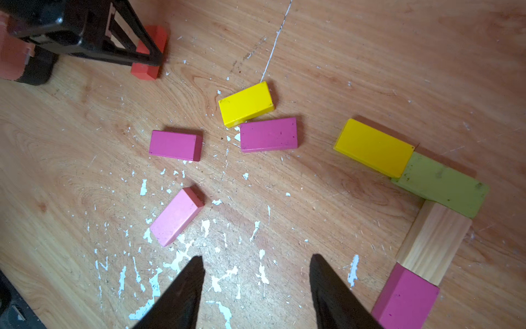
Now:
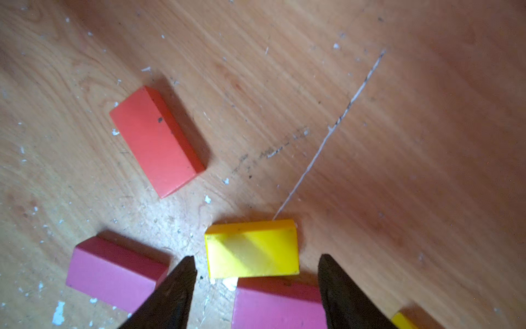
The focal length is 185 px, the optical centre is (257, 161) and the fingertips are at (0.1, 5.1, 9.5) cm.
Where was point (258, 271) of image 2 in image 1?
[250, 111]
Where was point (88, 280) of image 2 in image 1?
[160, 144]
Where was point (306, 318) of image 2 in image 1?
[283, 129]
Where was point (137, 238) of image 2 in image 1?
[183, 126]
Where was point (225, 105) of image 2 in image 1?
[220, 40]
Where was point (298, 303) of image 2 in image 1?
[277, 121]
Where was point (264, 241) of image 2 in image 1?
[249, 94]
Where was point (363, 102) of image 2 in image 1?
[292, 13]
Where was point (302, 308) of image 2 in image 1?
[280, 123]
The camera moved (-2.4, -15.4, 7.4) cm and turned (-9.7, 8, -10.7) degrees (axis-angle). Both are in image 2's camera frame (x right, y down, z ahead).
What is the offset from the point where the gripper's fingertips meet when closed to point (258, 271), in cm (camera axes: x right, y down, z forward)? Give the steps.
Same point in image 1: (250, 111)
Lens distortion: small
Corrected for the turn = (250, 111) rotated by (9.7, -8, 10.7) degrees = (236, 72)
Shift in y = 72 − 271 = -199 px
Pixels from centre = 72 − 161 = -89 px
Depth = (focal length × move down − pixels from centre × move ahead) / shift = (185 × (-15.4) − (-89) × 7.4) / (-199) = (-2849 − (-658.6)) / (-199) = -2190.4 / (-199) = 11.0 cm
Right of the camera ≈ 0.0 cm
Down from the camera ≈ 6.1 cm
Offset = (right, down, depth) − fingertips = (0.0, 6.1, 11.0) − (0.1, 5.1, 9.5) = (-0.1, 1.0, 1.5) cm
Would the fingertips close on that exact spot? maybe
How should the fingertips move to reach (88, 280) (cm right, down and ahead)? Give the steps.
Same point in image 1: (160, 144)
Lens distortion: small
Corrected for the turn = (160, 144) rotated by (9.7, -8, 10.7) degrees = (128, 86)
Shift in y = 86 − 280 = -194 px
Pixels from centre = 86 − 161 = -75 px
Depth = (focal length × move down − pixels from centre × move ahead) / shift = (185 × (-15.4) − (-75) × 7.4) / (-194) = (-2849 − (-555)) / (-194) = -2294 / (-194) = 11.8 cm
Right of the camera ≈ -10.8 cm
Down from the camera ≈ 7.1 cm
Offset = (right, down, depth) − fingertips = (-10.8, 7.1, 11.8) − (0.1, 5.1, 9.5) = (-10.9, 2.0, 2.3) cm
Would the fingertips close on that exact spot? no
